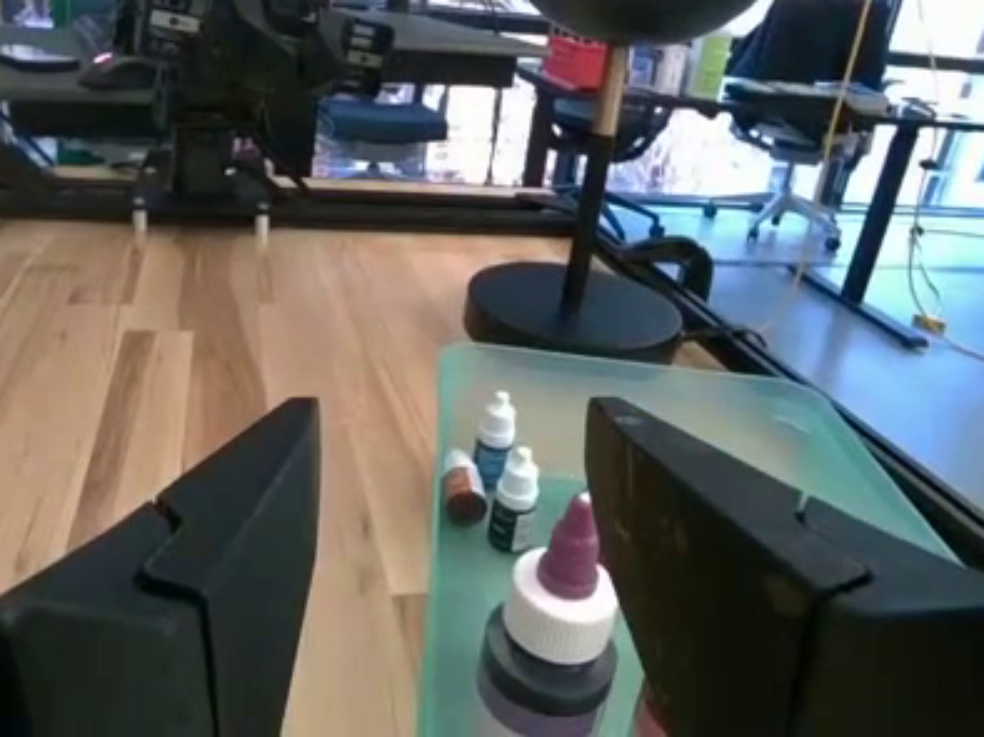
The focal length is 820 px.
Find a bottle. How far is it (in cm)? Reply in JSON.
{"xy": [518, 483], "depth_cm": 35.3}
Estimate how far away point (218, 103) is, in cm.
69.5
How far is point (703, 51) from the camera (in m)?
2.474
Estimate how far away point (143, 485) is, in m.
0.381
